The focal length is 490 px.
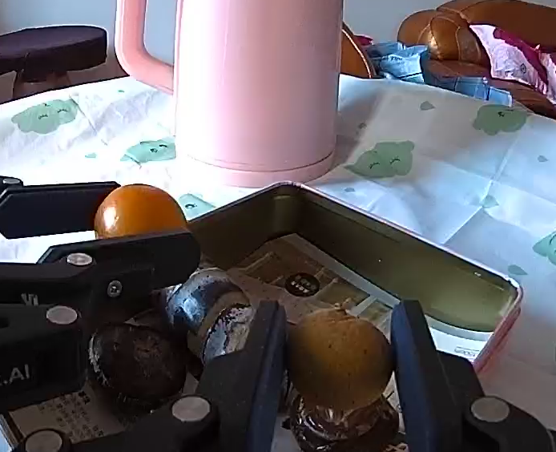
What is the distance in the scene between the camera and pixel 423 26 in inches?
94.31

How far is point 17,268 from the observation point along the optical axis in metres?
0.109

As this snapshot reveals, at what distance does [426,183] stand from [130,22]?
0.282 metres

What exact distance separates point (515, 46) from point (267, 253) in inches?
94.91

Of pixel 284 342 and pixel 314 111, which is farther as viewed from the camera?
pixel 314 111

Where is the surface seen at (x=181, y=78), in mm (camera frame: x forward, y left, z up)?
(375, 79, 116)

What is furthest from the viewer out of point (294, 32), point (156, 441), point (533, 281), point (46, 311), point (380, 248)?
point (294, 32)

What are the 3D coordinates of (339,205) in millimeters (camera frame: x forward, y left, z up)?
(268, -33, 11)

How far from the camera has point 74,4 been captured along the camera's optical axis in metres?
2.081

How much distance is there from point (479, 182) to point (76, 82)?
6.353ft

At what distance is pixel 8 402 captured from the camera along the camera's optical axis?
0.281ft

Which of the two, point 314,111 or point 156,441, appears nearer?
point 156,441

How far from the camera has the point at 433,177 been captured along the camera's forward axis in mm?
392

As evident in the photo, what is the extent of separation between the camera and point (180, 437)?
0.248 feet

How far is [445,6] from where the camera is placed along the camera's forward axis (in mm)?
2535

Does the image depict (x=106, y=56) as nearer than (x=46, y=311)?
No

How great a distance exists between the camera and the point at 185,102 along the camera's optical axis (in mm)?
381

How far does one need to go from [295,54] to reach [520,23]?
2750 mm

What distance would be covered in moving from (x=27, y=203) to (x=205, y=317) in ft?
0.278

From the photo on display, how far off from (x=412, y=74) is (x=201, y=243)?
1250 mm

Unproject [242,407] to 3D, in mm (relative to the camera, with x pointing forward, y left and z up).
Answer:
(85, 7, -33)

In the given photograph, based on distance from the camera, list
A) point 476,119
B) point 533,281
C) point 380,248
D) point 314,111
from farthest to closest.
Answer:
point 476,119, point 314,111, point 533,281, point 380,248

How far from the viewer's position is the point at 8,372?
0.085 metres
